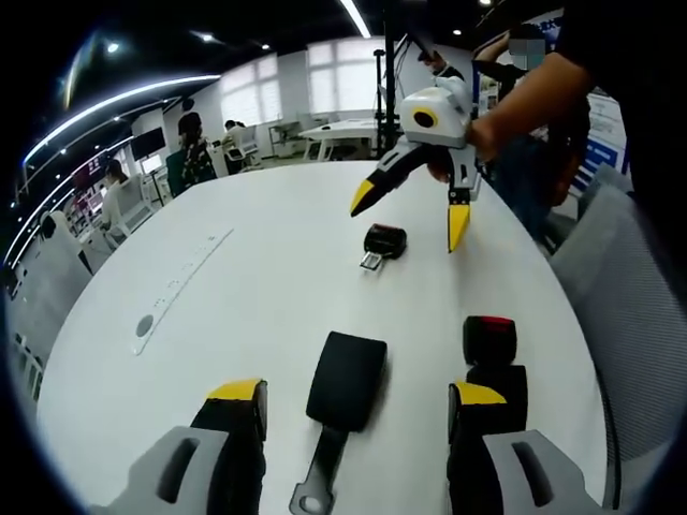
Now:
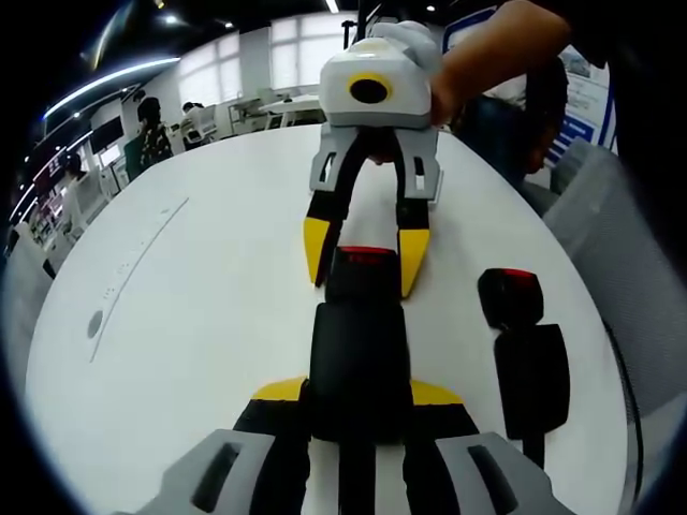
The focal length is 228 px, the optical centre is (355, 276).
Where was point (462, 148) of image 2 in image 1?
[486, 187]
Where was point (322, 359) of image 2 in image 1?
[328, 372]
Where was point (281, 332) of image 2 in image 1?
[305, 351]
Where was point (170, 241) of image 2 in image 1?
[218, 268]
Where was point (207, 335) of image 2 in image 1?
[249, 348]
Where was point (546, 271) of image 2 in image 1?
[538, 315]
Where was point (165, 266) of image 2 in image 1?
[214, 289]
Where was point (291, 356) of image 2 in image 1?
[310, 369]
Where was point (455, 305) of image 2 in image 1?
[440, 343]
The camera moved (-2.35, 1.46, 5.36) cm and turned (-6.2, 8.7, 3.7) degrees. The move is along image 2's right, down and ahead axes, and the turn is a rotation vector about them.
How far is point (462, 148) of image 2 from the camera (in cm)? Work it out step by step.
In image 1: (486, 187)
Lens distortion: too large to triangulate
Depth by eye ≈ 45.6 cm
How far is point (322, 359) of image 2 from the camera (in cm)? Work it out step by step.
In image 1: (328, 372)
Lens distortion: small
Without the rotation = (328, 372) rotated by (6.2, -8.7, -3.7) degrees = (299, 349)
Disparity in x = 299 − 322 = -23 px
Pixels from centre = 299 − 355 = -56 px
Depth = (focal length × move right − pixels from centre × move ahead) ÷ disparity = (228 × (-2.35) − (-56) × 5.36) ÷ (-23) = (-535.8 − (-300.16)) ÷ (-23) = -235.64 ÷ (-23) = 10.2 cm
